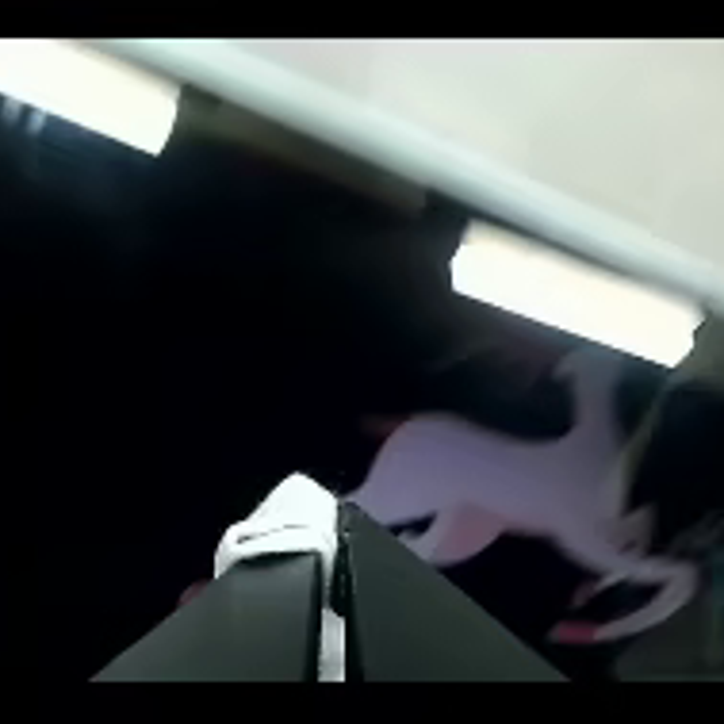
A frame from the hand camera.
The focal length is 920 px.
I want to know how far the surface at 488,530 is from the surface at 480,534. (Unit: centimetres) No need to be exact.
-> 1 centimeter.
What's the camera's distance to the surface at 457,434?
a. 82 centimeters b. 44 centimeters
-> a.
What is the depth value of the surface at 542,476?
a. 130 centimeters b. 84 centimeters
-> b.
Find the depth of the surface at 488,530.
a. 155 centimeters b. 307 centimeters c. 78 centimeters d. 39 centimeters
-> c.
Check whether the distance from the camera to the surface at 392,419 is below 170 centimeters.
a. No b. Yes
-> b.
